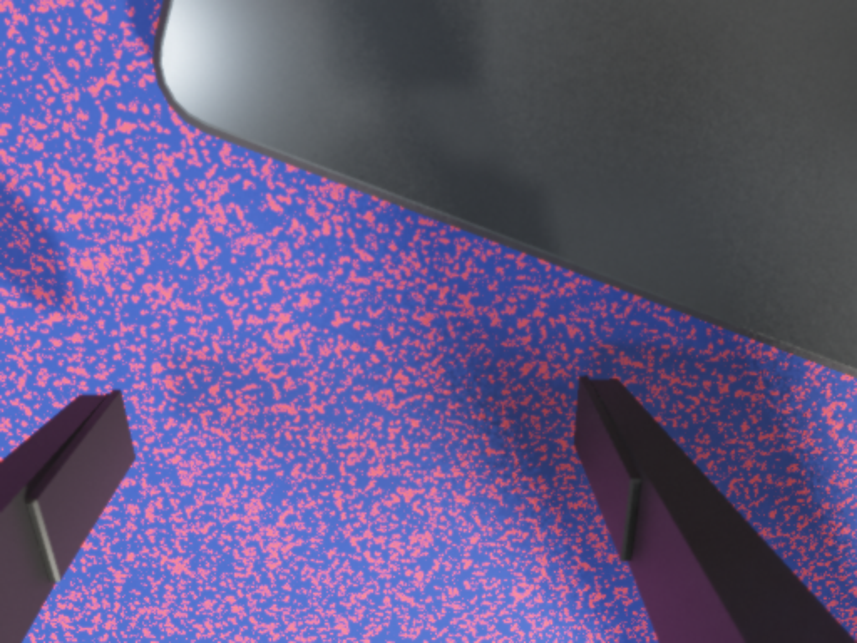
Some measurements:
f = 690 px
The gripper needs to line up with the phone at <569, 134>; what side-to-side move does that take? right: 3.4 centimetres
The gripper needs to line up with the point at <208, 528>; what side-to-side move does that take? left: 3.2 centimetres
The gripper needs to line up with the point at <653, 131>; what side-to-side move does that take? right: 4.7 centimetres
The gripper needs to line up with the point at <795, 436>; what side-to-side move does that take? right: 8.6 centimetres
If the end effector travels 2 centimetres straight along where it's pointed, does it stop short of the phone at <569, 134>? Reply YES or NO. NO
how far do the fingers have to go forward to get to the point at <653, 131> approximately 1.0 centimetres
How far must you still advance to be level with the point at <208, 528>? approximately 1.5 centimetres
